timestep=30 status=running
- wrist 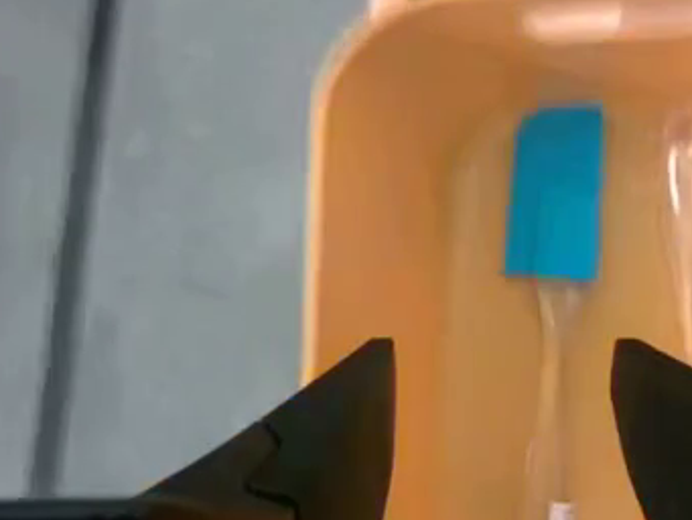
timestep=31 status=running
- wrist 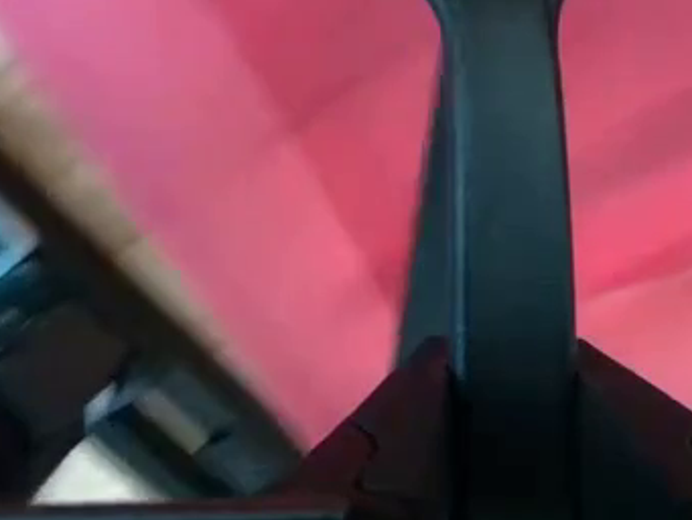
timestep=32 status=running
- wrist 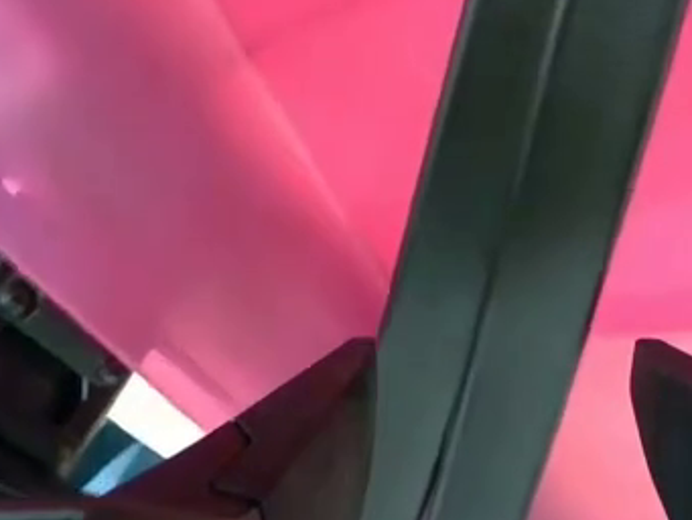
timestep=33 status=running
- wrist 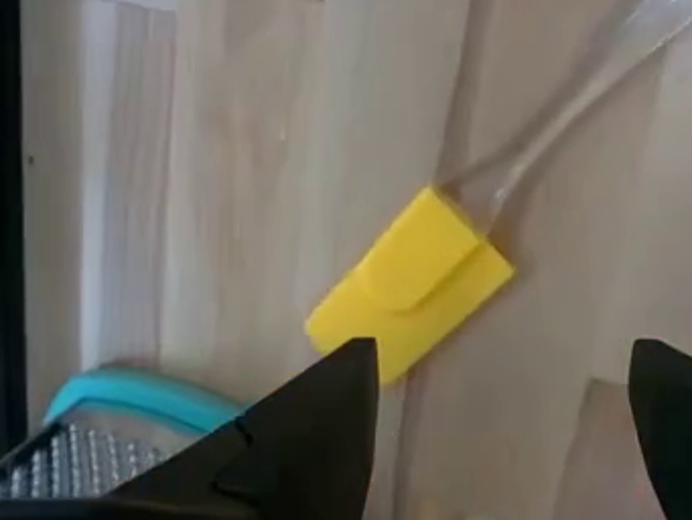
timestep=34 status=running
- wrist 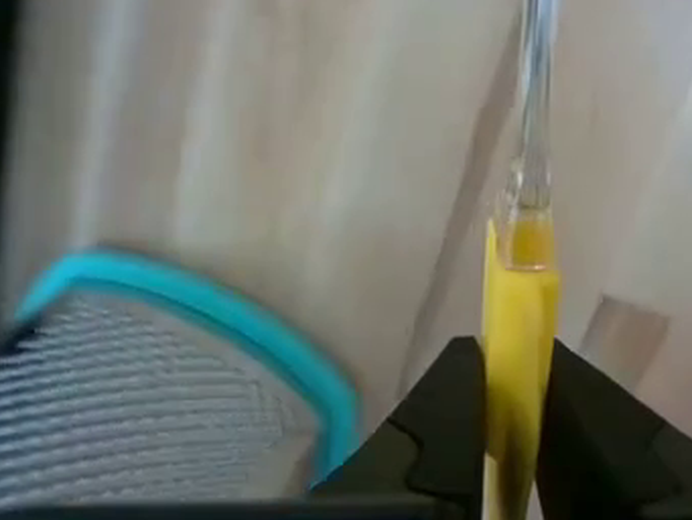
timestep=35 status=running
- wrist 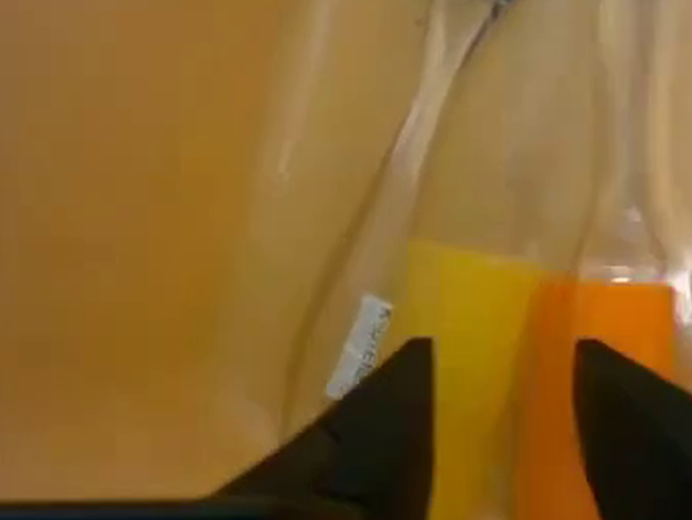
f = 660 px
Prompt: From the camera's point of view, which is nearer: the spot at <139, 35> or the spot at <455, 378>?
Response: spot at <139, 35>

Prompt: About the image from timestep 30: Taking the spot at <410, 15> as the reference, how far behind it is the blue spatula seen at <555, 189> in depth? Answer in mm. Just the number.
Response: 45

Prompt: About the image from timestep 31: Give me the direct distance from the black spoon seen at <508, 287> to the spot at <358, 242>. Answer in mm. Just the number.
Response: 160

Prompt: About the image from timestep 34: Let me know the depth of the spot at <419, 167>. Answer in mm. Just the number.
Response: 186

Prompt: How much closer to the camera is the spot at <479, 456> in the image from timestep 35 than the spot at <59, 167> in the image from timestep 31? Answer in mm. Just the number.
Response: 123

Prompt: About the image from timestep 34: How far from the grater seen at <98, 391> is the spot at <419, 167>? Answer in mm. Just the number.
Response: 103

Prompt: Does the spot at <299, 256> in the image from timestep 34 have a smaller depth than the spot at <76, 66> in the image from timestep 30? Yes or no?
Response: Yes.

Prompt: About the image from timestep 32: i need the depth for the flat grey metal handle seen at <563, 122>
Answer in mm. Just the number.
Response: 92

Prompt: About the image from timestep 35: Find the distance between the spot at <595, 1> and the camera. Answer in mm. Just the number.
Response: 137

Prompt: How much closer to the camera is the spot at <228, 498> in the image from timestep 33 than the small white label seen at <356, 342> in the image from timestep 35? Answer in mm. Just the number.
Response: 90

